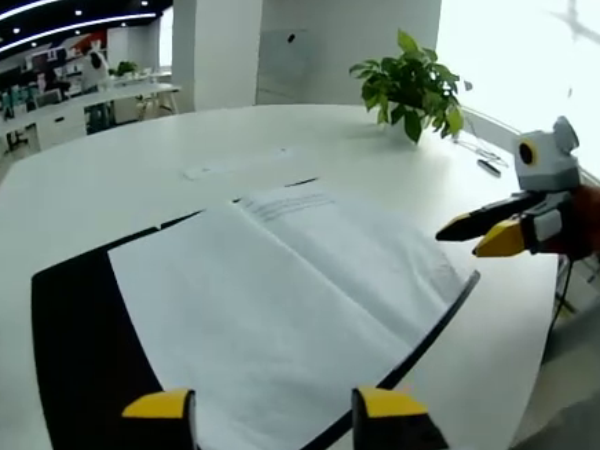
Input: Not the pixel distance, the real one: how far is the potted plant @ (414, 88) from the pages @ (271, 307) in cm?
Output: 82.5 centimetres or so.
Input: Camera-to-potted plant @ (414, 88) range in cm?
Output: It's 78.1 centimetres away.
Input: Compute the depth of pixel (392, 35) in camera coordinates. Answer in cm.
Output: It's 218.1 centimetres away.
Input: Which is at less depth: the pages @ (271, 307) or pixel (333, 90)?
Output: The closer one is the pages @ (271, 307).
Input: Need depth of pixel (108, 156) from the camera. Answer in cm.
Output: That's 57.3 centimetres.
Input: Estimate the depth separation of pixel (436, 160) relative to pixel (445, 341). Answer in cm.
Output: 55.3 centimetres, approximately.
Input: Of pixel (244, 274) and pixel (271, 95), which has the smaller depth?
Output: Pixel (244, 274), I think.
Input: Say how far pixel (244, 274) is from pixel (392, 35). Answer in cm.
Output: It comes to 280.5 centimetres.
